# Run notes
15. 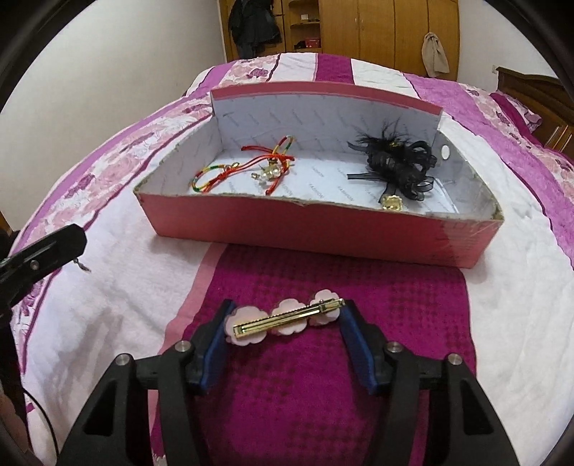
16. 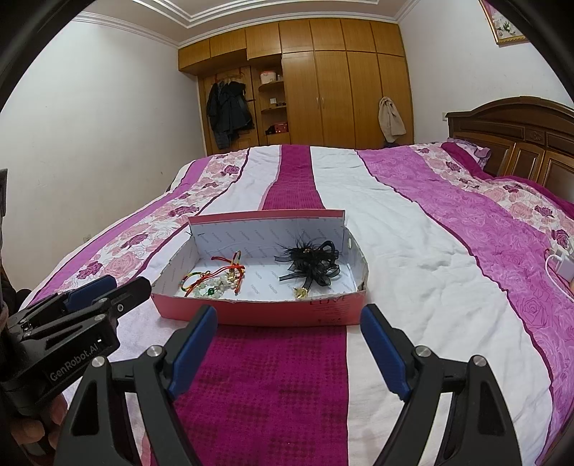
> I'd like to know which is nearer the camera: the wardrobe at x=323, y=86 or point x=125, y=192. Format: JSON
{"answer": "point x=125, y=192"}
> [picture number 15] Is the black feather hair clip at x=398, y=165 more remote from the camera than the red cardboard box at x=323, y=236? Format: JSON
{"answer": true}
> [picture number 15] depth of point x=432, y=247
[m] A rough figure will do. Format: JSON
{"answer_m": 0.12}
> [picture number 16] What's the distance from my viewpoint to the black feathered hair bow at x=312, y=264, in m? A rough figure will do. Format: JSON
{"answer_m": 0.30}
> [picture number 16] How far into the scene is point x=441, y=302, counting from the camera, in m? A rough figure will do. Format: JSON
{"answer_m": 0.23}
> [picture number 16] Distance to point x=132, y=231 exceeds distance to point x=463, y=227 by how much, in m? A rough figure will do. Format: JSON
{"answer_m": 0.17}
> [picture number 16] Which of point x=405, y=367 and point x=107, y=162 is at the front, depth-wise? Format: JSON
{"answer": "point x=405, y=367"}
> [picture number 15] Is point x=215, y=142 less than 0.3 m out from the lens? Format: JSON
{"answer": true}
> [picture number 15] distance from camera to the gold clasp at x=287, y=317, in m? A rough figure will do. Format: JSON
{"answer_m": 0.10}
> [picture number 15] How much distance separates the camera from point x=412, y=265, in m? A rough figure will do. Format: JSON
{"answer_m": 0.13}
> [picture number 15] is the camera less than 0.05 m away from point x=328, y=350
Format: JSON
{"answer": false}
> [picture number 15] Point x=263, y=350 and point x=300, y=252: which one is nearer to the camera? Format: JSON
{"answer": "point x=263, y=350"}
